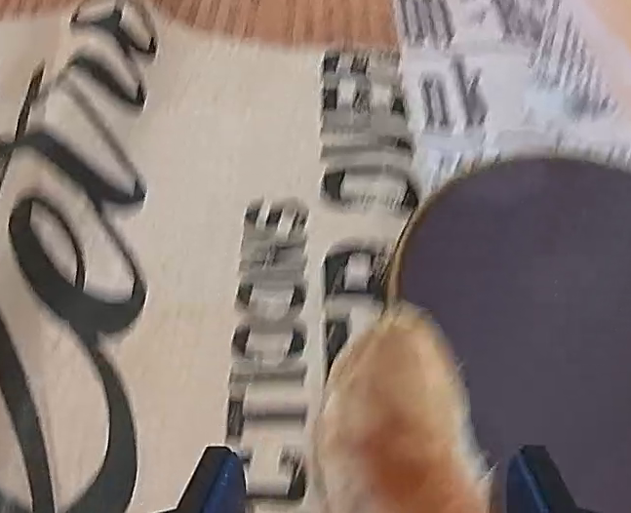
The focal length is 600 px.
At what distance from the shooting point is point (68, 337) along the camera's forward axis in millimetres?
180

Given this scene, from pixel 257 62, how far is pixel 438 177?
11.0 cm

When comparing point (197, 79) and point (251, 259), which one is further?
point (197, 79)

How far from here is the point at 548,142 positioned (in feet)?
0.879

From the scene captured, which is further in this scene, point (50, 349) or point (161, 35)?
point (161, 35)

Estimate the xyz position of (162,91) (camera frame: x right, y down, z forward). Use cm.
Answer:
(-7.1, -7.6, 26.1)

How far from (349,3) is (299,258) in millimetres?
201

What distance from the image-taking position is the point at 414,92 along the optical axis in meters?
0.290

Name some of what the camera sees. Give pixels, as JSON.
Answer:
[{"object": "pale fruit", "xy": [408, 479]}]

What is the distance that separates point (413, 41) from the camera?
31.7 cm

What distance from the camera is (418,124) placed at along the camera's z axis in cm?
27.3

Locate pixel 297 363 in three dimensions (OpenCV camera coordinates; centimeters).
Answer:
(-0.5, 3.2, 17.9)

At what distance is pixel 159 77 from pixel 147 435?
0.558 feet

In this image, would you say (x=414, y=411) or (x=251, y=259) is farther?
(x=251, y=259)

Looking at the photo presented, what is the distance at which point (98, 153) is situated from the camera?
22.2cm

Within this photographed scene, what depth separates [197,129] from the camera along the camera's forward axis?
25.4cm

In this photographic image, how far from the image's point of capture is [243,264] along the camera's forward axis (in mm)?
206

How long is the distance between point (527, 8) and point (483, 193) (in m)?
0.190
